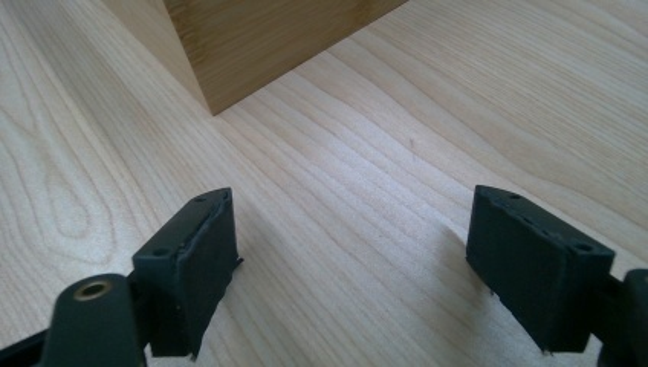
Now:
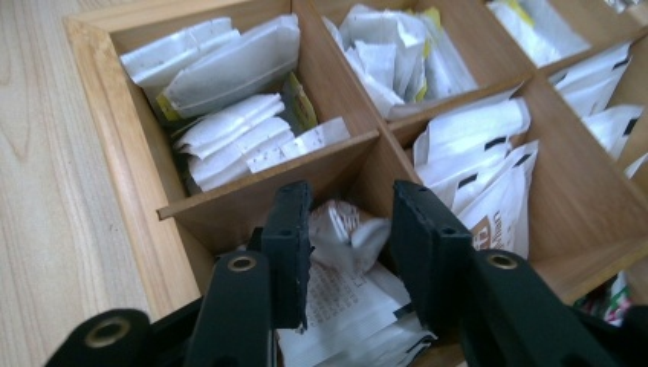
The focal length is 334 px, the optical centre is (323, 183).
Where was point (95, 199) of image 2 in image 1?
out of view
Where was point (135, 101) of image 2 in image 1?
out of view
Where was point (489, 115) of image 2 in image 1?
out of view
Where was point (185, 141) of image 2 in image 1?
out of view
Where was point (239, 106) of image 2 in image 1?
out of view
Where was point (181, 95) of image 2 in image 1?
out of view
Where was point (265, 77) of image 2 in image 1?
out of view
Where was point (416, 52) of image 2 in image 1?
out of view
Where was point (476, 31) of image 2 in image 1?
out of view
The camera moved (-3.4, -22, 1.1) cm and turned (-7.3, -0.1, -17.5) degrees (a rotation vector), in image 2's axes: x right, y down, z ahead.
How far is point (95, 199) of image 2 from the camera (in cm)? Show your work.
In image 1: out of view, so can't triangulate
Depth by eye ≈ 16.2 cm
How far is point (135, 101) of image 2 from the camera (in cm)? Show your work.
In image 1: out of view, so can't triangulate
Depth by eye ≈ 10.5 cm
